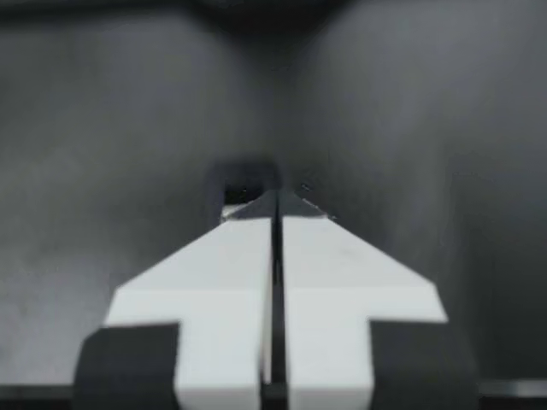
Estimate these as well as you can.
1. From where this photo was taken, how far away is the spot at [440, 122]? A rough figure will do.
Around 462 millimeters
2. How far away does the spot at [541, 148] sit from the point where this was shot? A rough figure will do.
Around 440 millimeters
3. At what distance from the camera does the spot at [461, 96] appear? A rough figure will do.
Around 477 millimeters
